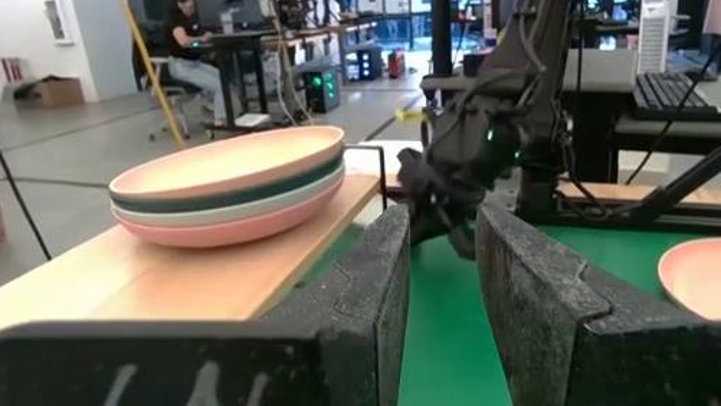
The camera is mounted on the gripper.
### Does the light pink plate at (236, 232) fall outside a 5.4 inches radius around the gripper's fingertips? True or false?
True

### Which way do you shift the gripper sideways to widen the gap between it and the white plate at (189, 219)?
Right

